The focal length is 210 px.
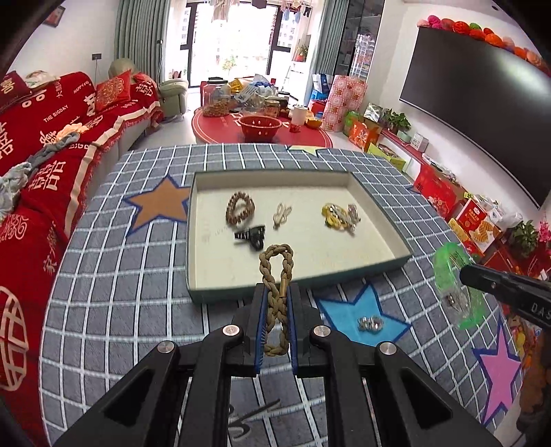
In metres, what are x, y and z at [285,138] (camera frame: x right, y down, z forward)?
(0.034, -0.429, 0.867)

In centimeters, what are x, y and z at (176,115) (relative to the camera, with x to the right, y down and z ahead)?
(-119.1, -141.7, 200.8)

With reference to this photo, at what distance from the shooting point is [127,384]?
0.131 ft

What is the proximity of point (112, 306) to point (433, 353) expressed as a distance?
395 millimetres

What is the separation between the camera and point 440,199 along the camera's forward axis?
1.28m

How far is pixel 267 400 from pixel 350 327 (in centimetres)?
11.8

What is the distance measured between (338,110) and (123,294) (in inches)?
107.62

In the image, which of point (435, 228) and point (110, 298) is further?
point (435, 228)

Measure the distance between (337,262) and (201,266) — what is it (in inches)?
6.71

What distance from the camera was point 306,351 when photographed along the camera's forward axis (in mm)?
69

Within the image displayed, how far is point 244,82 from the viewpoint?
1282mm

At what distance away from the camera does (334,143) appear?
2109 mm

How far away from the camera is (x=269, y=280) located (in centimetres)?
13.1

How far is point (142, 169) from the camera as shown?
37.1 cm

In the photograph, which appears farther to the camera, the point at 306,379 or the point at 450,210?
the point at 450,210

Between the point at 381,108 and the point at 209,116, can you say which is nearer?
the point at 209,116

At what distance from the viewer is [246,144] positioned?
19.22 inches
